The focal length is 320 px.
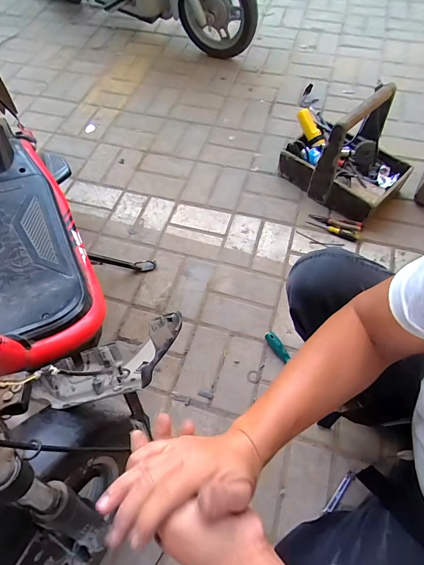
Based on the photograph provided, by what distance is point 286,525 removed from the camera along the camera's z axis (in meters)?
0.648

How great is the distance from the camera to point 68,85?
1.439 meters

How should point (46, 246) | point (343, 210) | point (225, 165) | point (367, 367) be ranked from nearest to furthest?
point (367, 367) < point (46, 246) < point (343, 210) < point (225, 165)

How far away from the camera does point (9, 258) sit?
62.1cm

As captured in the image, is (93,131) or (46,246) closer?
(46,246)

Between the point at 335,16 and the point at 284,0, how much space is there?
339 mm

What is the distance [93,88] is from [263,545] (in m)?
1.633

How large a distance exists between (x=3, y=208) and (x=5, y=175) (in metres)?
0.094

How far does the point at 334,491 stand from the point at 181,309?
556 millimetres

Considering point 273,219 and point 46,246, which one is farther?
point 273,219

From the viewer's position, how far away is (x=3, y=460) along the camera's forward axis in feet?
1.054

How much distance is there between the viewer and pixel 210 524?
249 millimetres

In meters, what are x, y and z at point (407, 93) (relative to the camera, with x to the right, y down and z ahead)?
(0.844, -0.816, 1.385)

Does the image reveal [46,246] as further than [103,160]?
No

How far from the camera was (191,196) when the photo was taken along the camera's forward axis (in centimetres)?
111.1

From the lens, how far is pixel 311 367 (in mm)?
376

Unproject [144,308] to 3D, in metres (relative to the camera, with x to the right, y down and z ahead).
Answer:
(-0.192, 0.073, 0.903)

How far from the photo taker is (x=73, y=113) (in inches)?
52.01

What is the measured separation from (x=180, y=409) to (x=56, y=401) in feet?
1.104

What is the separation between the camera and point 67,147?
1.206 meters

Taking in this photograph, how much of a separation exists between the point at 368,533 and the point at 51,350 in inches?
20.00

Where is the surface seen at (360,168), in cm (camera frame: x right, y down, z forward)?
(48.6, -37.1, 104.4)

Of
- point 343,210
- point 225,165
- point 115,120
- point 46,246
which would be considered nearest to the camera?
point 46,246
